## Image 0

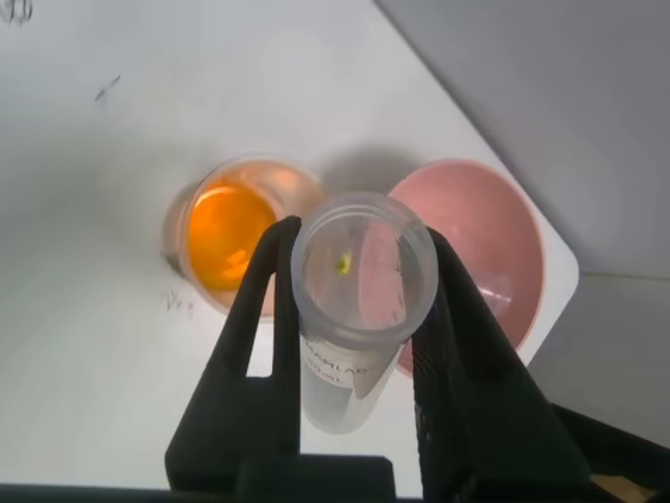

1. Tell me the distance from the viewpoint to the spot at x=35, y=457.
26.1 centimetres.
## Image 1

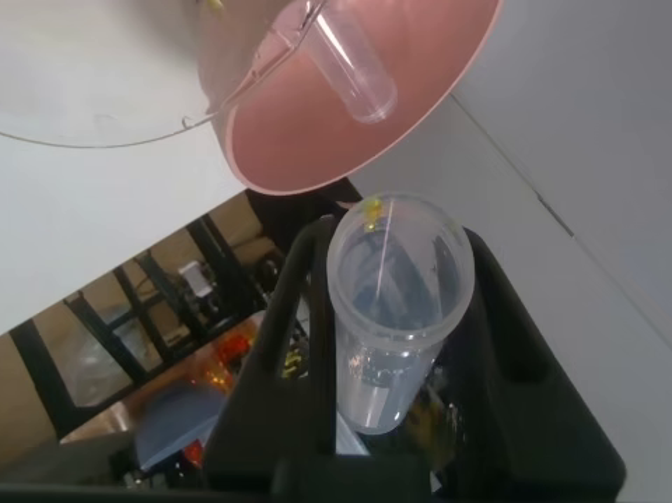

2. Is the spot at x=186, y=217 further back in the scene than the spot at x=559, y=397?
Yep.
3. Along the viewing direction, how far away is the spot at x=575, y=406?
7.1 centimetres.
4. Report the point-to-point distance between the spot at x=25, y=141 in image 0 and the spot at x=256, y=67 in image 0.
15.2 centimetres.
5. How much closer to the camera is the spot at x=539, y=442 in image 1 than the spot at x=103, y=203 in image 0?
20.9 centimetres.
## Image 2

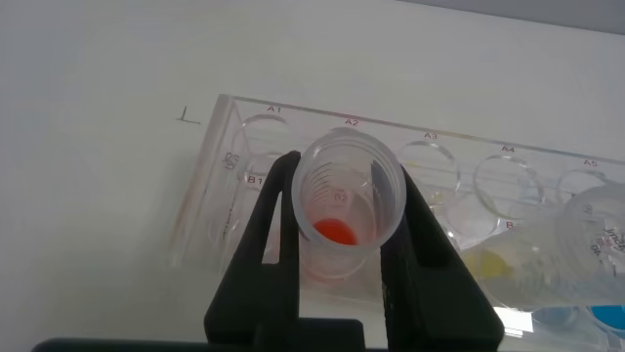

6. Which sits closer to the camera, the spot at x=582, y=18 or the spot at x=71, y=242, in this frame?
The spot at x=71, y=242.
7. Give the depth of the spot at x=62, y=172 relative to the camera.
20.7 centimetres.
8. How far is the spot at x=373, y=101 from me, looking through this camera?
23.8 centimetres.
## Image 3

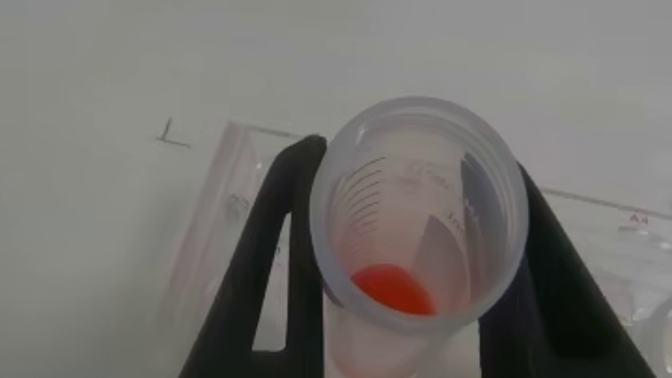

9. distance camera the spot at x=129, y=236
26.2 centimetres.
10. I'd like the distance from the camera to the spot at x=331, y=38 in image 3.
30.9 centimetres.
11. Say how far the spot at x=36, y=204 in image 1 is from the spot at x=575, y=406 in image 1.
27.5 centimetres.
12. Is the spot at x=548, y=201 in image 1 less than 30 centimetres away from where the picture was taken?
Nope.
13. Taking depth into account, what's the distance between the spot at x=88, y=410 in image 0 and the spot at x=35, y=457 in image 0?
3.9 centimetres.
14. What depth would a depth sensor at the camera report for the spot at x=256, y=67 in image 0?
31.3 centimetres.
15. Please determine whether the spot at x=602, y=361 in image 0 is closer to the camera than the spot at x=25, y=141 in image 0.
Nope.
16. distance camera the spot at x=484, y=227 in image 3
9.9 centimetres.
